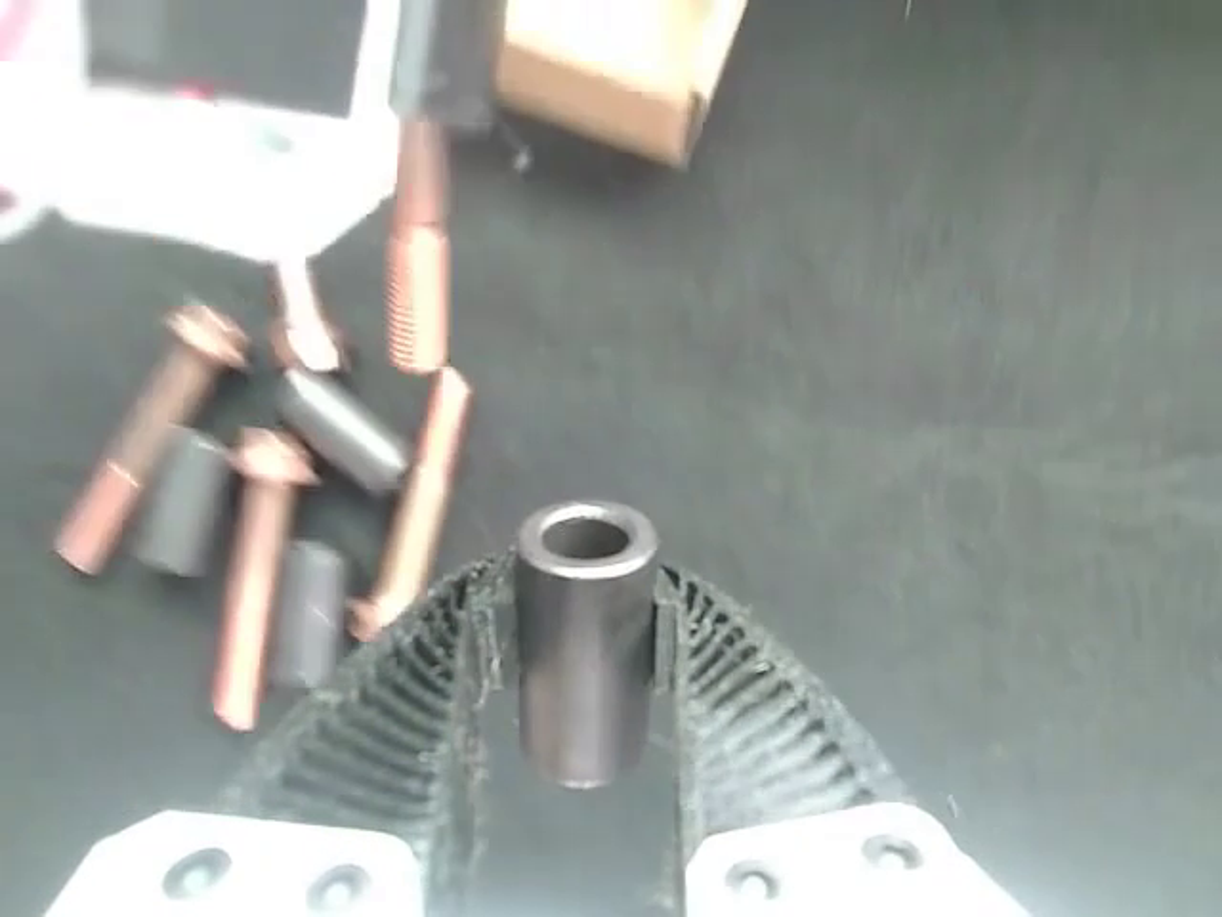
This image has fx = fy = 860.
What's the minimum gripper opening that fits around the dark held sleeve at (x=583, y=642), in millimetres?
19 mm
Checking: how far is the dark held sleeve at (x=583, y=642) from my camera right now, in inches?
4.6 in
